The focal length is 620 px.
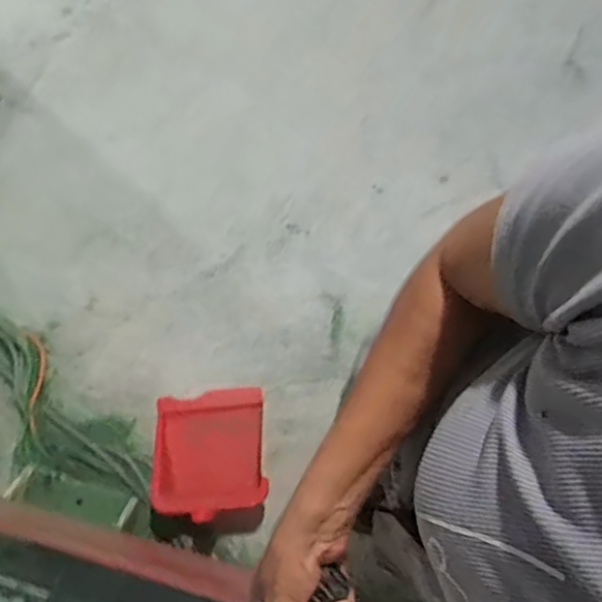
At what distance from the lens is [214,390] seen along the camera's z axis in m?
1.432

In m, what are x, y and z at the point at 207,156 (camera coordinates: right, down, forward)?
(-0.251, -0.387, 1.652)

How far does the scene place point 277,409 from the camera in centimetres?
141.8

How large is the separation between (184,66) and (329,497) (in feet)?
4.964

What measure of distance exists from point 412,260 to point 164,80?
82.7cm

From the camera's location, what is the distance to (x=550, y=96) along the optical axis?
1.969 m

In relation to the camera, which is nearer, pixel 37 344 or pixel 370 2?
pixel 37 344

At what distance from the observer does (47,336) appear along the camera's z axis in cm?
148.8

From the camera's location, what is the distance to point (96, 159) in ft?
5.345

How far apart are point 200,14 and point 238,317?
97.3cm

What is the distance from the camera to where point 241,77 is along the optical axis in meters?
1.663

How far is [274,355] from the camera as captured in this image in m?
1.450

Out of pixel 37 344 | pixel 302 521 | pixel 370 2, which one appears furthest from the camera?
pixel 370 2

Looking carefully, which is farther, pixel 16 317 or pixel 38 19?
pixel 38 19

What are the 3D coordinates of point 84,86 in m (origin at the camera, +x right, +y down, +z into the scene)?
(-0.574, -0.568, 1.632)

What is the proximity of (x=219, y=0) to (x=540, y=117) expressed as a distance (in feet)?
3.568

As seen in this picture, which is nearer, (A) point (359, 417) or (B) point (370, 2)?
(A) point (359, 417)

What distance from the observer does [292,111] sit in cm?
167.2

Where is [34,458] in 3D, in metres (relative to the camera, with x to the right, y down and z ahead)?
(-0.590, 0.350, 1.366)

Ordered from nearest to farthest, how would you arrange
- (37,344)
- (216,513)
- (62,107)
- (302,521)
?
(302,521)
(216,513)
(37,344)
(62,107)

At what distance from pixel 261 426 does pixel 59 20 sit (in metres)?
1.380

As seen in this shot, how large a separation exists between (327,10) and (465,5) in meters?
0.407

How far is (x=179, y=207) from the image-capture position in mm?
1642
